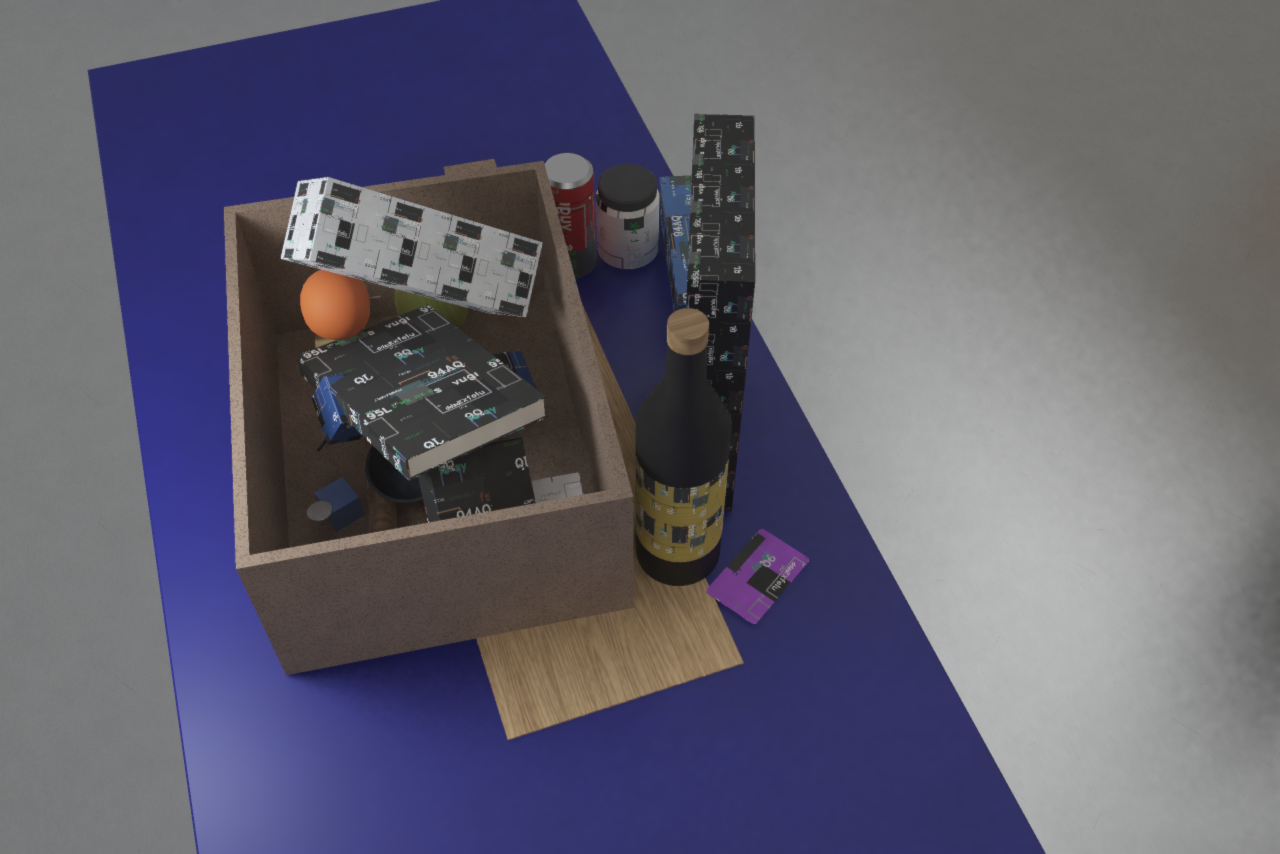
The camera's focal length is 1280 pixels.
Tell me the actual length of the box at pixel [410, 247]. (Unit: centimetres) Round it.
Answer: 21 cm
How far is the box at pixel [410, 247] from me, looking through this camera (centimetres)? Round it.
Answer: 107 cm
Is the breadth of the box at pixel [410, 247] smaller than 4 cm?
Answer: No
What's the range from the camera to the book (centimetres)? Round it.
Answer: 108 cm
